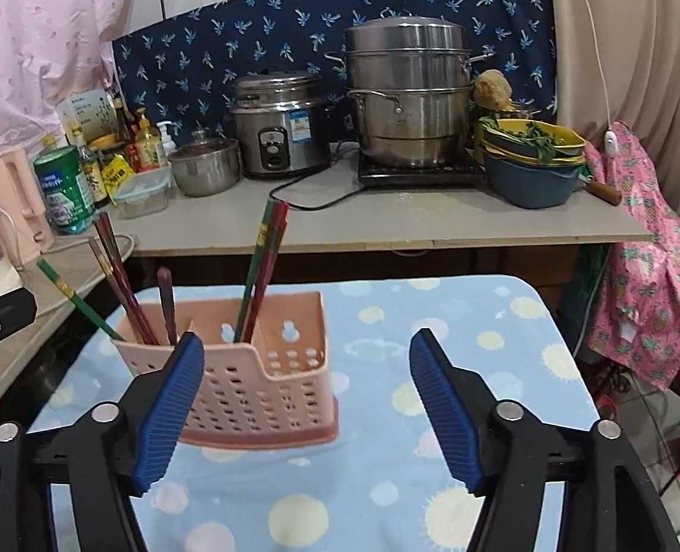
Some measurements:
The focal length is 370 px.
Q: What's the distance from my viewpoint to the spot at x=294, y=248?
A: 24.6 inches
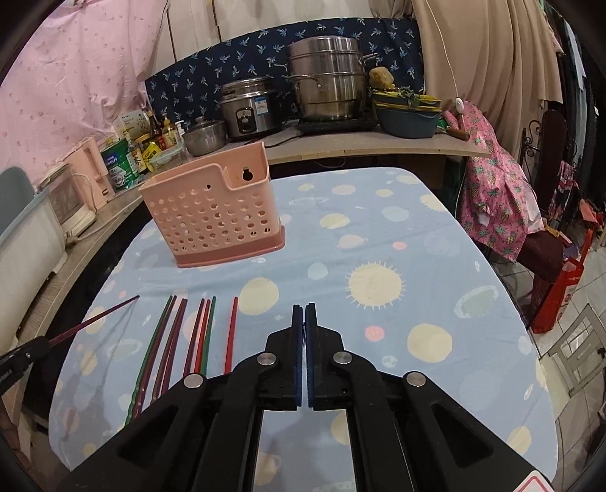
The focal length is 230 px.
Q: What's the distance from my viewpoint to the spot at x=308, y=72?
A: 23.8 inches
